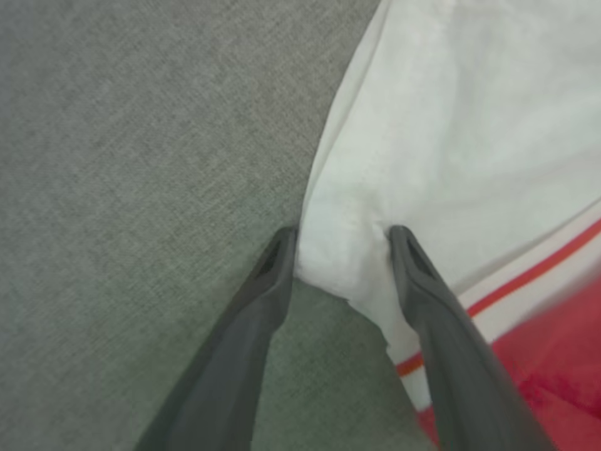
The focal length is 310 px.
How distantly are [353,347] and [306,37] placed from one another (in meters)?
0.10

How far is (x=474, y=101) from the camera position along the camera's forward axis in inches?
3.43

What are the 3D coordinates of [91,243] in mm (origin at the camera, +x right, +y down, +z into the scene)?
(-64, 6, 99)

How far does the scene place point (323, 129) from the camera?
0.299 ft

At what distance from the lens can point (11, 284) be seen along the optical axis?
10.2 centimetres

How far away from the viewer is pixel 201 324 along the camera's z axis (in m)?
0.10

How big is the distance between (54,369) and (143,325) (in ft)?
0.11

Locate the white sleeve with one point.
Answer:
(494, 124)

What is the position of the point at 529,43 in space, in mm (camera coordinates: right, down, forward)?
(68, -54, 81)

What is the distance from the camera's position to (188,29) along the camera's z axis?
93 millimetres

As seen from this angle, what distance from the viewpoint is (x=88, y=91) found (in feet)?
0.32

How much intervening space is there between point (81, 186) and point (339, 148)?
79 millimetres

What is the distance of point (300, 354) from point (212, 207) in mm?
53

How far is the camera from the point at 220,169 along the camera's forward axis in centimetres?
9.4

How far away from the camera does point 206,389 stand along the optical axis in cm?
6.1
